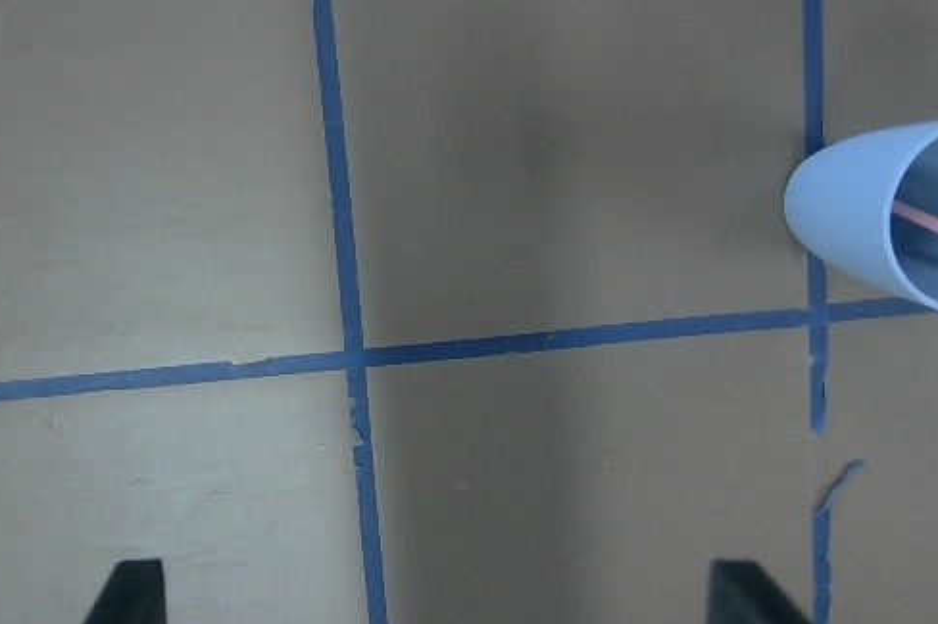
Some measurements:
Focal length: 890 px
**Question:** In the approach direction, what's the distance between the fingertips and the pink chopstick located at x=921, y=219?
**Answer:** 28.0 centimeters

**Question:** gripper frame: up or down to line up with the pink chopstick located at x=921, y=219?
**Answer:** up

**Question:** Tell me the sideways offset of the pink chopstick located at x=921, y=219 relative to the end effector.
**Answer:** right 25.7 centimeters

